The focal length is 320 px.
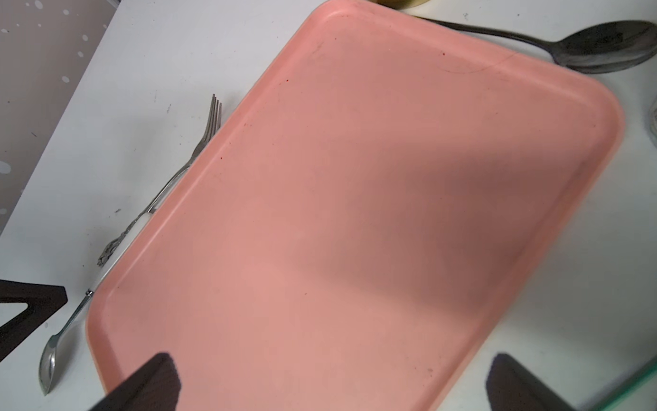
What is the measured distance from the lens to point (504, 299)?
0.609ft

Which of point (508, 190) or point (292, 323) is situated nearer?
point (508, 190)

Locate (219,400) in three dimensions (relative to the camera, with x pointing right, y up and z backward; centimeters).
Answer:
(-7.8, -12.9, -23.7)

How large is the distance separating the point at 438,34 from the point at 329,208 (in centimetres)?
16.1

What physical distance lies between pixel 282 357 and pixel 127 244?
0.698 ft

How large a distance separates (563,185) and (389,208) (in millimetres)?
107

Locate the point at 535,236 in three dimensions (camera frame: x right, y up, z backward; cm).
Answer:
(12.2, -1.7, -18.8)

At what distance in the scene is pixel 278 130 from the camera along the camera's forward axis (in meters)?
0.297

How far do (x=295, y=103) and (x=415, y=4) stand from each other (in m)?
0.136

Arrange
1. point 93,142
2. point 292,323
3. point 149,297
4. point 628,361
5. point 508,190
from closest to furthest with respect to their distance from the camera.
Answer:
point 628,361, point 508,190, point 292,323, point 149,297, point 93,142

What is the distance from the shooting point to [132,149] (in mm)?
381

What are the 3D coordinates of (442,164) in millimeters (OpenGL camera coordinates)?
(81, 27, -225)

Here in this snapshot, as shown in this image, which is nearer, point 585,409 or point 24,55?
point 585,409

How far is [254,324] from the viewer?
0.243 metres

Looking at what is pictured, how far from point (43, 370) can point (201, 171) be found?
0.230 m

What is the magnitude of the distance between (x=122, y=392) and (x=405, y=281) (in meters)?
0.165

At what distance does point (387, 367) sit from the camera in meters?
0.199

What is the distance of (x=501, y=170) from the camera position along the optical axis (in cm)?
20.8

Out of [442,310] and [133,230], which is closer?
[442,310]

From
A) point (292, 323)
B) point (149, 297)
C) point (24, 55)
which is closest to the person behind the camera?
point (292, 323)

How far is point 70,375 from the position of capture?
0.308m

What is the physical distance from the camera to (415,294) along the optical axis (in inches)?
8.09

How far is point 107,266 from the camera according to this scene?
33.5cm
